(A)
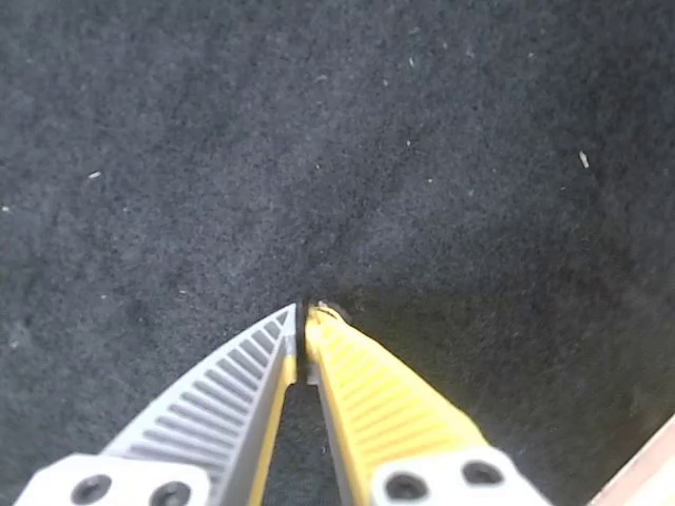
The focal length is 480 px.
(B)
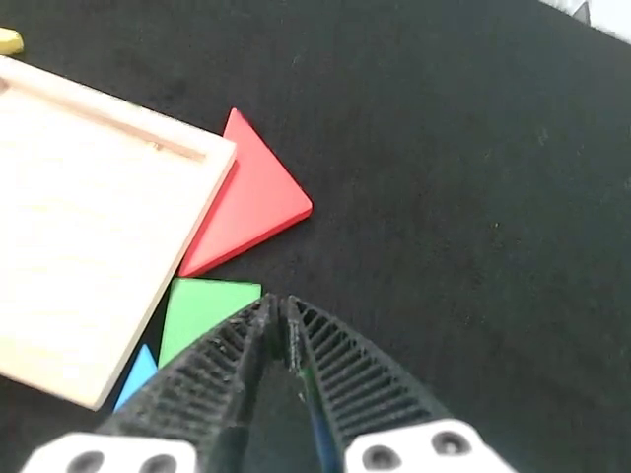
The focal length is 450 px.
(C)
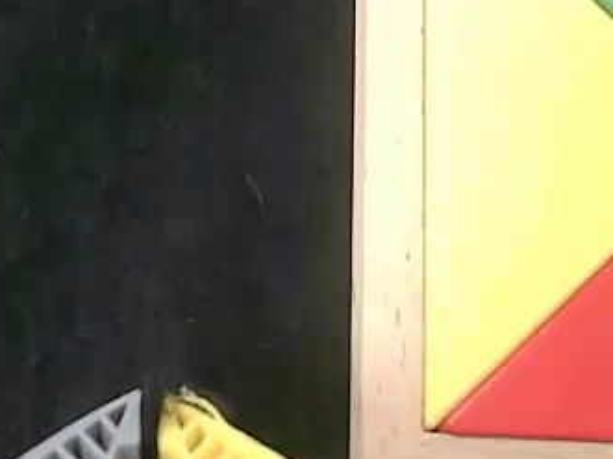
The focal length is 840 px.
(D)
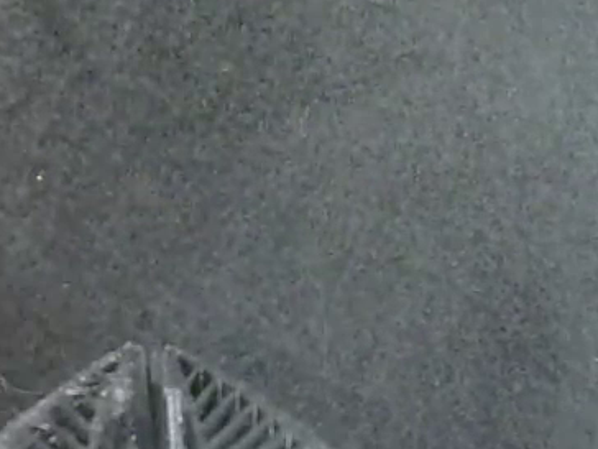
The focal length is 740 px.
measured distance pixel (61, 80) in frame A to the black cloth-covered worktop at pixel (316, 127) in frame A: 6 cm
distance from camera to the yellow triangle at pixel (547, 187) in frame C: 14 cm
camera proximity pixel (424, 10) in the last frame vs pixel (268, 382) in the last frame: pixel (268, 382) in the last frame
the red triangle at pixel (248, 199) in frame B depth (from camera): 20 cm
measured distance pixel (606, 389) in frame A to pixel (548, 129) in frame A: 7 cm
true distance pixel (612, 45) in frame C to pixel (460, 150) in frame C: 3 cm
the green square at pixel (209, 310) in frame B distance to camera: 17 cm
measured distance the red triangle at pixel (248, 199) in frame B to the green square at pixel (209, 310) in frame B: 5 cm
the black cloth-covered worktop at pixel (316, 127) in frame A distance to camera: 11 cm
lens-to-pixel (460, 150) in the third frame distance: 14 cm
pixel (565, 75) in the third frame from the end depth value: 30 cm
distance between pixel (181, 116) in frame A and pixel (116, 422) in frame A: 8 cm
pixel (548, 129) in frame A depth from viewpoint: 12 cm
